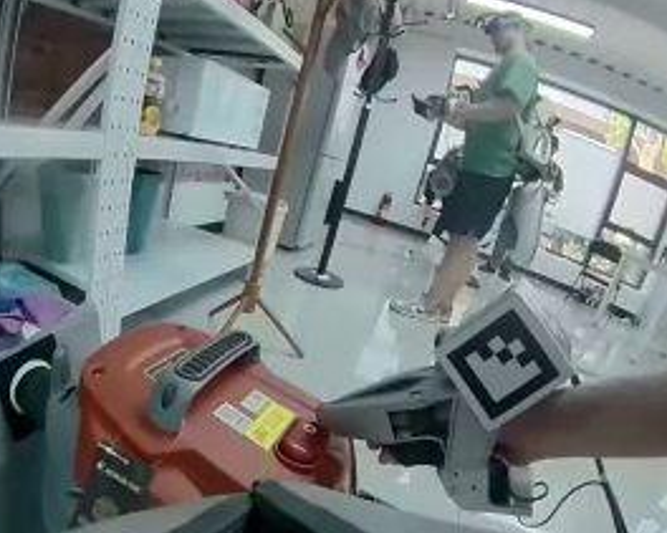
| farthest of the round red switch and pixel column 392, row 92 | pixel column 392, row 92 |
